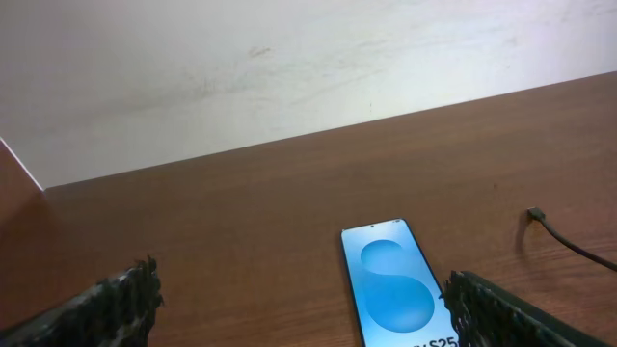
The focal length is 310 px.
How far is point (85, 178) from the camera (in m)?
0.660
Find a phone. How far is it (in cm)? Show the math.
Position in the image: (403, 313)
Endpoints: (354, 298), (435, 280)
Apparent span = √((435 - 354)² + (298 - 280)²) = 83 px
Actual span ≈ 7.4 cm
Distance from the camera = focal length × actual span / apparent span = 310 × 7.4 / 83 = 27.6 cm
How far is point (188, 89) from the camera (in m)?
0.578
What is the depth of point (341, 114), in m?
0.616
